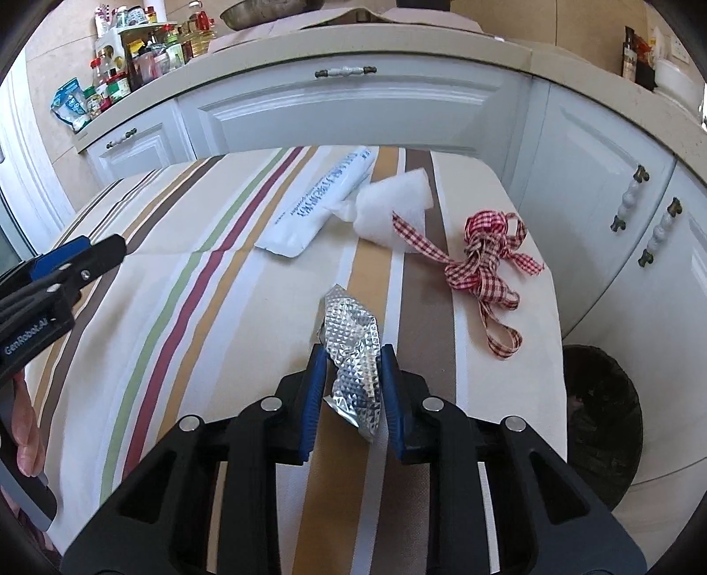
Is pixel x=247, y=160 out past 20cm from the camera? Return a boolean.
True

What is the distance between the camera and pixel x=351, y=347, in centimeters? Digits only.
12.1

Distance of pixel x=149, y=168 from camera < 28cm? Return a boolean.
False

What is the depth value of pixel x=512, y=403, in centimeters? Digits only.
10.8

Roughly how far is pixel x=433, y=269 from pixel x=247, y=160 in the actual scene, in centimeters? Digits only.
28.6

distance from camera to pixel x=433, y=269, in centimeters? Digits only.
16.7

